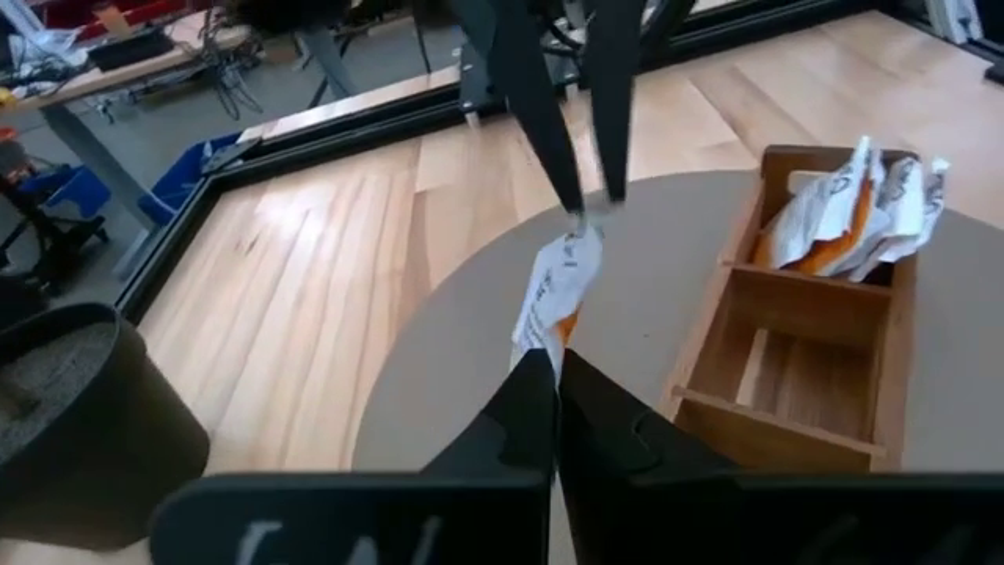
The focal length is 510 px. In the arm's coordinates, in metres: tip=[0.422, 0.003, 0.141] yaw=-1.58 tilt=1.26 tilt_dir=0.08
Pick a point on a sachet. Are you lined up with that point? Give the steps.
Sachet: at (552, 298)
Where the gripper would land if lowered straight down: below the image
Error right in the image ≈ 0.003 m
Error up in the image ≈ 0.010 m
Image right, in the arm's axes = (cos(yaw), sin(yaw)) = (cos(-1.58), sin(-1.58)) = (-0.009, -1.000)
Image up, in the arm's axes = (-sin(yaw), cos(yaw)) = (1.000, -0.009)
Move = error right × image right + error up × image up = 0.003 × (-0.009, -1.000) + 0.010 × (1.000, -0.009) = (0.010, -0.003) m
Target = tip + move = (0.422, 0.003) + (0.010, -0.003) = (0.432, 0.000) m
Length of the move = √(0.010² + (-0.003)²) = 0.010 m
Lined up (within 0.02 m)? 0.010 < 0.02, so yes
